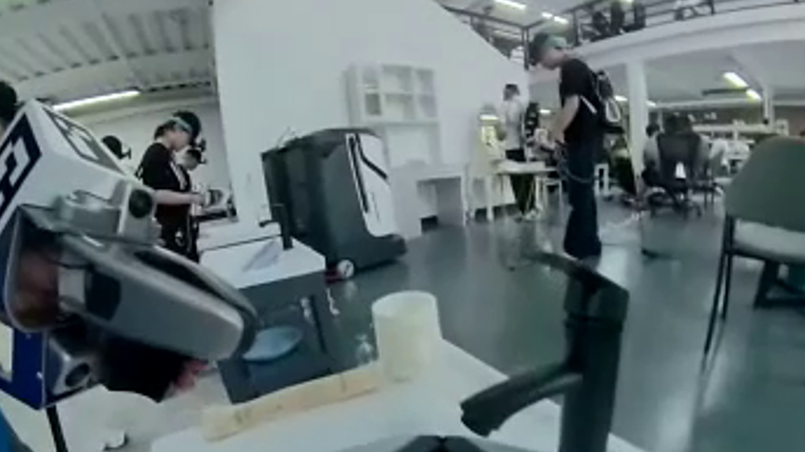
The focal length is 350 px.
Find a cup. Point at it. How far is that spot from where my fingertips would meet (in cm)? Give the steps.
Where the fingertips would meet: at (425, 425), depth ≈ 10.7 cm
Cup: at (408, 331), depth ≈ 41.8 cm
Ahead = object depth − fingertip depth = 41.8 − 10.7 = 31.1 cm
Right of the fingertips ≈ -4.0 cm
Down from the fingertips ≈ 3.3 cm
Total distance = √(ahead² + right² + down²) = √(31.1² + (-4.0)² + 3.3²) = 31.5 cm
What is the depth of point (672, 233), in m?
3.057
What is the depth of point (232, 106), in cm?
231.5
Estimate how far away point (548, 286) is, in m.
2.041
